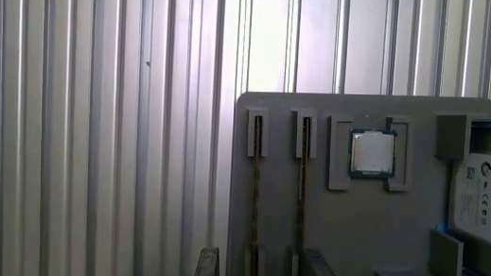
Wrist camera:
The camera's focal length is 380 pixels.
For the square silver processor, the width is 1.3 inches.
